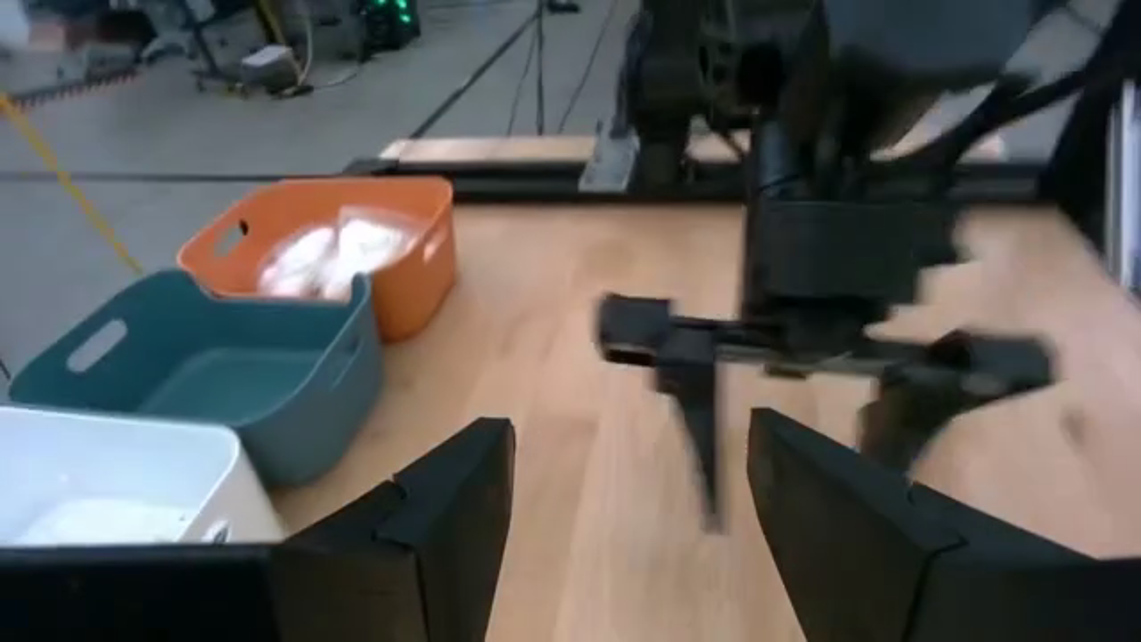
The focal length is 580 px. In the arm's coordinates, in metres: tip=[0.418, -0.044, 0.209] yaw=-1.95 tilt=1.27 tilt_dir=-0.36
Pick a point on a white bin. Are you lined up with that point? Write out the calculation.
White bin: pixel (113, 480)
Going straight down, the gripper lands: below the picture
Error right in the picture ≈ -0.313 m
Error up in the picture ≈ 0.150 m
Picture right, in the arm's axes = (cos(yaw), sin(yaw)) = (cos(-1.95), sin(-1.95)) = (-0.370, -0.929)
Picture up, in the arm's axes = (-sin(yaw), cos(yaw)) = (0.929, -0.370)
Move = error right × picture right + error up × picture up = -0.313 × (-0.370, -0.929) + 0.150 × (0.929, -0.370) = (0.255, 0.235) m
New position = tip + move = (0.418, -0.044) + (0.255, 0.235) = (0.673, 0.191) m
Length of the move = √(0.255² + 0.235²) = 0.347 m
Lined up (within 0.02 m)? 0.347 ≥ 0.02, so no
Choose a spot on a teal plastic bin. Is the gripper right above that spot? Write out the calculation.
Teal plastic bin: pixel (252, 364)
Going straight down, the gripper lands: below the picture
Error right in the picture ≈ -0.283 m
Error up in the picture ≈ 0.270 m
Picture right, in the arm's axes = (cos(yaw), sin(yaw)) = (cos(-1.95), sin(-1.95)) = (-0.370, -0.929)
Picture up, in the arm's axes = (-sin(yaw), cos(yaw)) = (0.929, -0.370)
Move = error right × picture right + error up × picture up = -0.283 × (-0.370, -0.929) + 0.270 × (0.929, -0.370) = (0.356, 0.163) m
New position = tip + move = (0.418, -0.044) + (0.356, 0.163) = (0.774, 0.119) m
Length of the move = √(0.356² + 0.163²) = 0.392 m
Lined up (within 0.02 m)? 0.392 ≥ 0.02, so no
